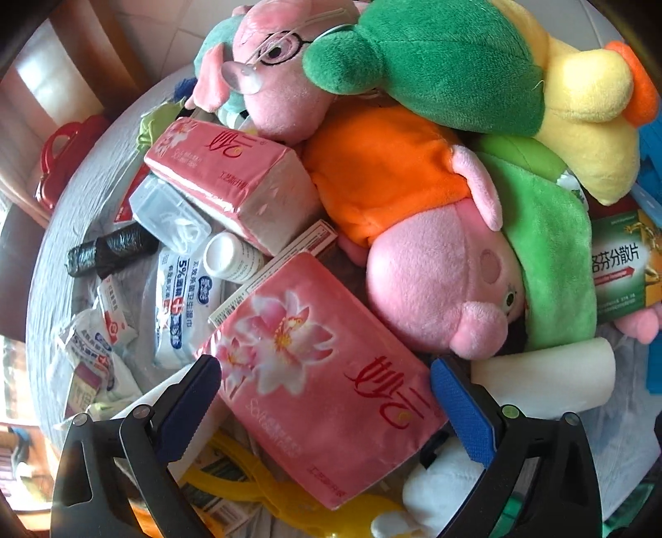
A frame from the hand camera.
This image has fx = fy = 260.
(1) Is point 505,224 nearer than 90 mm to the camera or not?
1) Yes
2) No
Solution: 2
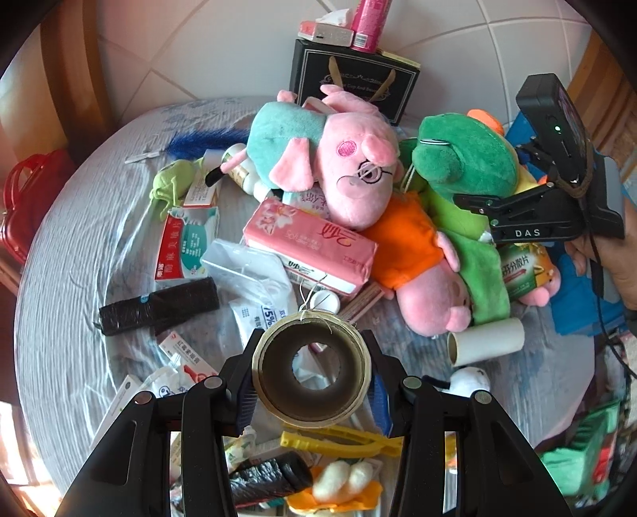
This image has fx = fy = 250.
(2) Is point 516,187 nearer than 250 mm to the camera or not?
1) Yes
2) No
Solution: 1
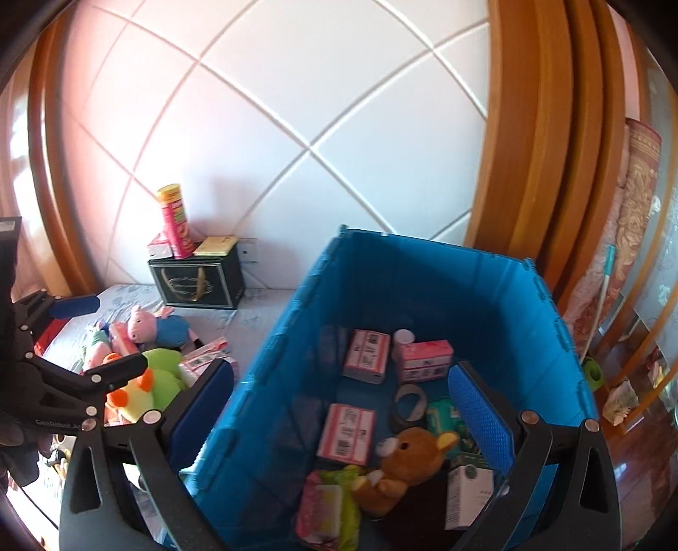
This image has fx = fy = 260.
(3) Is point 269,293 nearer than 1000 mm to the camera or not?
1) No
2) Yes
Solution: 2
